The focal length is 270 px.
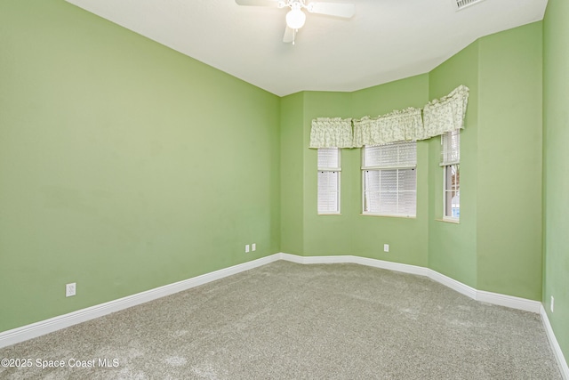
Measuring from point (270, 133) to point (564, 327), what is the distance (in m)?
4.13

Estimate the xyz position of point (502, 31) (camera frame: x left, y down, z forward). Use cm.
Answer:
(-234, -170, 291)

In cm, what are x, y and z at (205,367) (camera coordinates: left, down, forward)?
(55, 124, 191)

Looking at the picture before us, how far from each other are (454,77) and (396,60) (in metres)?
0.74

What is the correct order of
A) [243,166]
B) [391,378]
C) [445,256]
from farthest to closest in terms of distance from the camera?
1. [243,166]
2. [445,256]
3. [391,378]

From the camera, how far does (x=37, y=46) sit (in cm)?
229

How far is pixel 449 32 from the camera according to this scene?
2916 mm

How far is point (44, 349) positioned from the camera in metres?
2.11

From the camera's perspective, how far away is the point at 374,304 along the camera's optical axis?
2.96m

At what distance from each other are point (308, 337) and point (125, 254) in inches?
80.6

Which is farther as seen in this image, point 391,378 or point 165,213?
point 165,213

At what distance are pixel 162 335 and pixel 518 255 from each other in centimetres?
360

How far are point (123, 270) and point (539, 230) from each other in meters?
4.31

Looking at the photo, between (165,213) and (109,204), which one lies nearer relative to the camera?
(109,204)

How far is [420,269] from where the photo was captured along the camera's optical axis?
4008 millimetres

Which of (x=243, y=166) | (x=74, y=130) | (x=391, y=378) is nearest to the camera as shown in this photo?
(x=391, y=378)

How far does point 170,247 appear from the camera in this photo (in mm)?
3285

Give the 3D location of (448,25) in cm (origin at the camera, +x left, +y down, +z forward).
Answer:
(-169, -169, 279)

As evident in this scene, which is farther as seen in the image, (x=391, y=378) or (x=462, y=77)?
(x=462, y=77)

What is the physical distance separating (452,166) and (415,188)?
629 mm

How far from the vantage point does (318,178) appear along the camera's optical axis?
15.7 ft

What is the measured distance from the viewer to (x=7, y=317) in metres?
2.14

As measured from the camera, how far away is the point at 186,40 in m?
3.08
